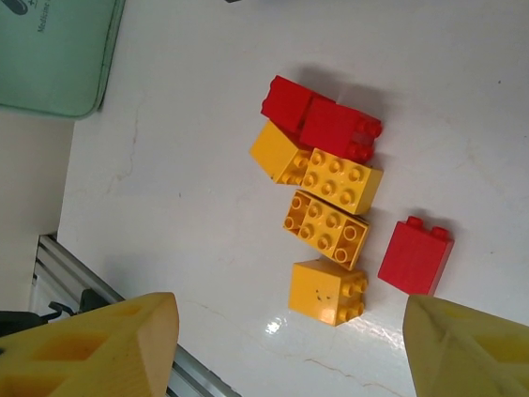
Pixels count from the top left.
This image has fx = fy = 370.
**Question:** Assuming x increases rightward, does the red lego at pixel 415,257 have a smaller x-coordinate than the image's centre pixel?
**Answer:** no

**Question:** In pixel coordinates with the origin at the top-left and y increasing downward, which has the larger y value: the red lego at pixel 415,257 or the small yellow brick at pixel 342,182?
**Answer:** the red lego

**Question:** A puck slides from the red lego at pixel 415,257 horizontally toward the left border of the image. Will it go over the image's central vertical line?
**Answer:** yes

